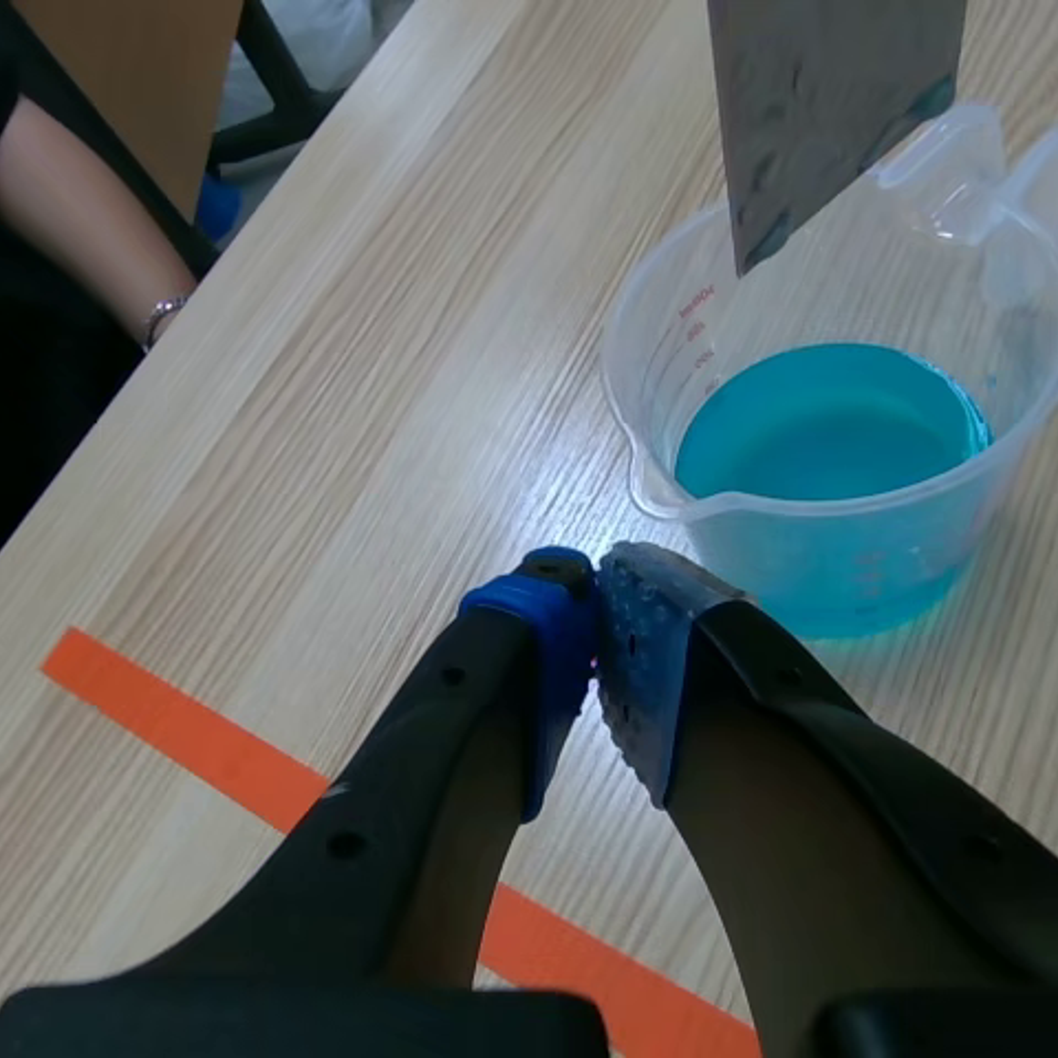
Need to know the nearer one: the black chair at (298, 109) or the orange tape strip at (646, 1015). the orange tape strip
